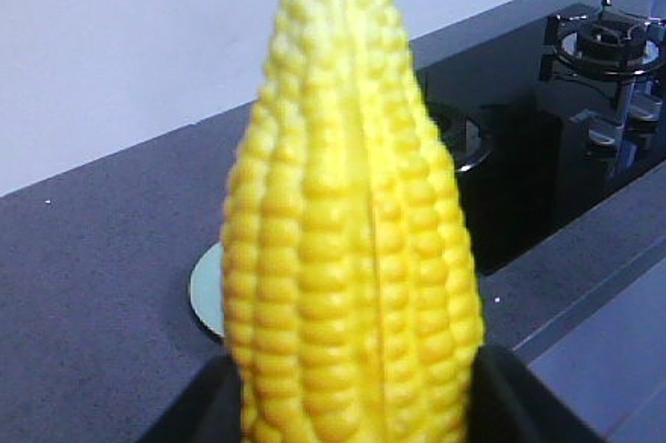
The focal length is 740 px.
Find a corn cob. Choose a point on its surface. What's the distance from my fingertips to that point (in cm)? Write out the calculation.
Where the fingertips would meet: at (355, 400), depth ~ 12.0 cm
Corn cob: at (353, 325), depth ~ 10.5 cm
Ahead = object depth - fingertip depth = 10.5 - 12.0 = -1.5 cm
Right of the fingertips ~ 0.0 cm
Down from the fingertips ~ -1.4 cm
Total distance = sqrt(ahead**2 + right**2 + down**2) = sqrt((-1.5)**2 + 0.0**2 + (-1.4)**2) = 2.1 cm
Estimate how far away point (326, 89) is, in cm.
10.4
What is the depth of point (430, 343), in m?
0.109
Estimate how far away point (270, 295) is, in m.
0.107
